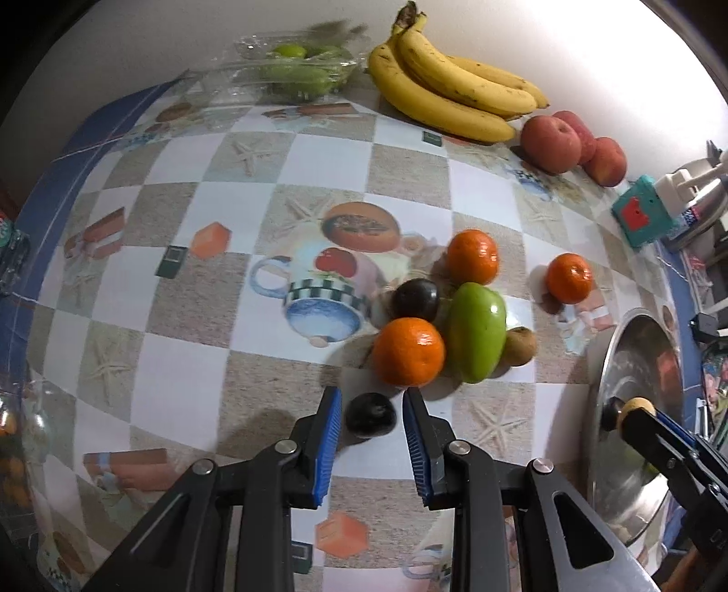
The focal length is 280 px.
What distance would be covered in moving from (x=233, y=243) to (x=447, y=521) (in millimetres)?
224

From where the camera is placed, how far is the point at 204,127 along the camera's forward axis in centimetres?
19.3

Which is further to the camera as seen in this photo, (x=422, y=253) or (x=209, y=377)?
(x=422, y=253)

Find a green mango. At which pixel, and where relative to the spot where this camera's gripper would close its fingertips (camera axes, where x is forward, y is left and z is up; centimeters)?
(476, 332), offset (0.8, -5.6, 2.9)

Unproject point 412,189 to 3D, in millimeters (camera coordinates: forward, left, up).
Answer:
(197, -33, 101)

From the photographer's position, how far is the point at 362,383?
154 millimetres

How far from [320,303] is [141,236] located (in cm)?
15.8

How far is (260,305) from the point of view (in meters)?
0.158

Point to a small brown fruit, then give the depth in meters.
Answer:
(520, 347), 0.151 meters

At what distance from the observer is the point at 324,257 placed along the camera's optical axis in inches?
6.77

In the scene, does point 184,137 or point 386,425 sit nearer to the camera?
point 386,425

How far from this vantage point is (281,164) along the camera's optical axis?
0.188m

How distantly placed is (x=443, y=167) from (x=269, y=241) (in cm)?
15.8

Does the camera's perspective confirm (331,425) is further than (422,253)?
No

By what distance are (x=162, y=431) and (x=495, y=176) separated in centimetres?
33.0

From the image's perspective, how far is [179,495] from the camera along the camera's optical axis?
0.052 metres

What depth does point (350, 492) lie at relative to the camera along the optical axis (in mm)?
134

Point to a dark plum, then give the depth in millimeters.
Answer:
(370,415), 129 millimeters

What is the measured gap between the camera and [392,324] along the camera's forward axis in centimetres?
13.8

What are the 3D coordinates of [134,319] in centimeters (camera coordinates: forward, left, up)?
(14.1, 16.0, 0.0)

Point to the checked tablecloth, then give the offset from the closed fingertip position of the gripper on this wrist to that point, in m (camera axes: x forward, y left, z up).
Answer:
(181, 364), offset (0.009, 0.113, 0.008)
